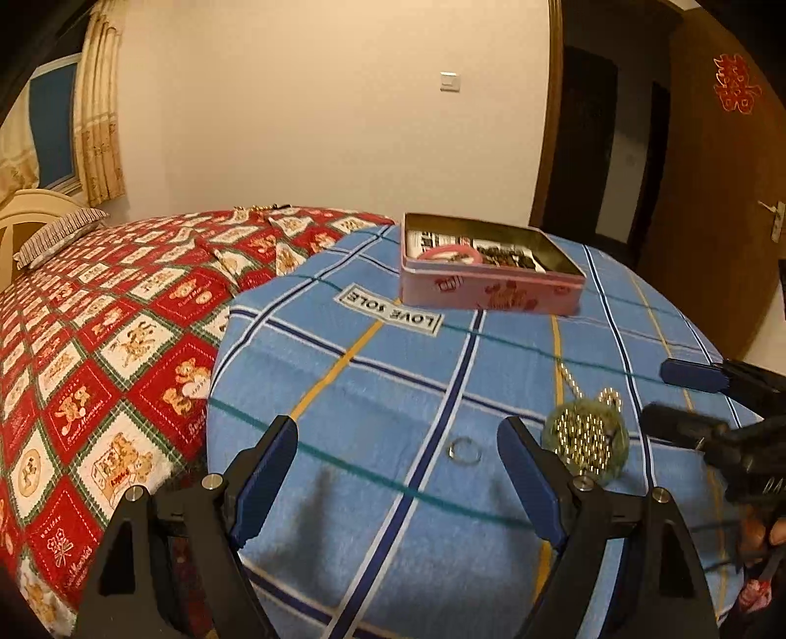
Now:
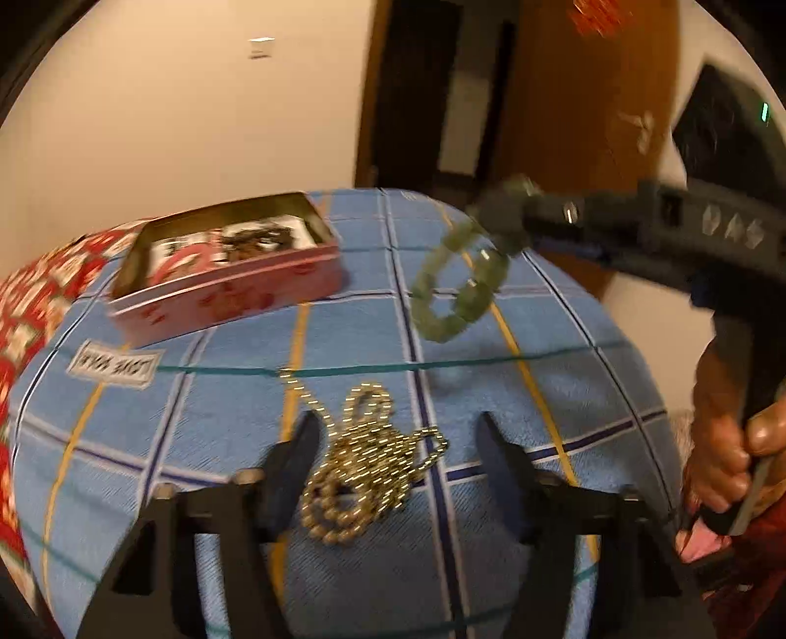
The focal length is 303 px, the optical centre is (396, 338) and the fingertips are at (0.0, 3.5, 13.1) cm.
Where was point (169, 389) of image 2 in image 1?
[462, 342]
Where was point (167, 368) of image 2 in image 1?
[453, 328]
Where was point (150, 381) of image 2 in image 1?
[436, 332]
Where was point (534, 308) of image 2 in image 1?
[692, 358]
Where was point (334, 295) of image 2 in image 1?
[570, 315]
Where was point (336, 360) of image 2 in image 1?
[584, 358]
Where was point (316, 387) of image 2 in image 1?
[573, 371]
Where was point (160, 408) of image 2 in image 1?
[455, 354]
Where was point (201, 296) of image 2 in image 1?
[489, 284]
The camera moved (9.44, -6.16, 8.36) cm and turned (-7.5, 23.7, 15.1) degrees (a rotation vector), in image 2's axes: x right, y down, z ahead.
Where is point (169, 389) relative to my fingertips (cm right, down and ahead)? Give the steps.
Same point in image 1: (462, 342)
Lens distortion: too large to triangulate
Depth ≈ 15.5 cm
Right of the camera ≈ -14.8 cm
Down from the camera ≈ 3.3 cm
From the fingertips = (right, down, depth) − fingertips = (-14.8, 3.3, 15.5) − (0.0, 3.5, 13.1) = (-14.8, -0.2, 2.4) cm
Would closing now pinch that exact spot? no
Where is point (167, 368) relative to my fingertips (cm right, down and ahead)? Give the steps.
Same point in image 1: (453, 328)
Lens distortion: too large to triangulate
Depth ≈ 16.7 cm
Right of the camera ≈ -16.0 cm
Down from the camera ≈ 2.1 cm
From the fingertips = (right, down, depth) − fingertips = (-16.0, 2.1, 16.7) − (0.0, 3.5, 13.1) = (-16.0, -1.4, 3.6) cm
Would closing now pinch that exact spot? no
